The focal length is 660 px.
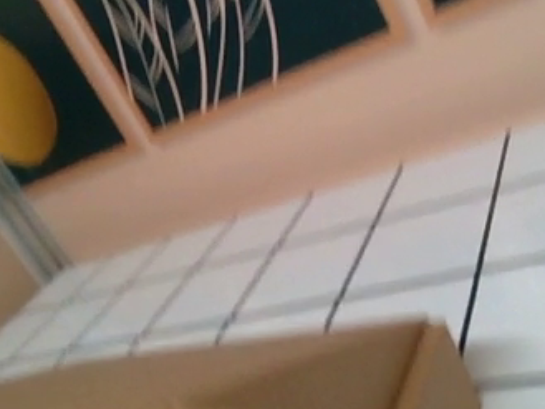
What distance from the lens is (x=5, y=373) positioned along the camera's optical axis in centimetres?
64.6

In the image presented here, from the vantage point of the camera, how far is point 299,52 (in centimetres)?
63.5

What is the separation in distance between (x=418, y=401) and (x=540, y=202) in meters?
0.228

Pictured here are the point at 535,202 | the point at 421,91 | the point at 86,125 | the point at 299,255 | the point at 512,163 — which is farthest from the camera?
the point at 86,125

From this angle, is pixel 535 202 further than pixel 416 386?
Yes

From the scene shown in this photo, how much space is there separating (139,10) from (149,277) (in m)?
0.277

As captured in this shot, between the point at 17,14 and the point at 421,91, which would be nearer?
the point at 421,91

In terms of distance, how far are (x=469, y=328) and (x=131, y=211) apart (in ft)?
1.834

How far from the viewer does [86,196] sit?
33.54 inches

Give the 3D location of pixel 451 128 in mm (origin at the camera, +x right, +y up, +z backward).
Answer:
(167, 71, -607)

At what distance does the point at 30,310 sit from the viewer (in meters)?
0.793

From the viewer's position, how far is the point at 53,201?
2.894 feet

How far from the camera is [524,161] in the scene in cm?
49.3

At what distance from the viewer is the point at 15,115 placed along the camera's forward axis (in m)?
0.828

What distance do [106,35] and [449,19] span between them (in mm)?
367

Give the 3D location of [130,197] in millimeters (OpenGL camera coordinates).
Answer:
(-178, 8, -822)

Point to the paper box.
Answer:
(302, 404)

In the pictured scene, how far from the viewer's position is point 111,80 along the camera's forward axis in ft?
2.434
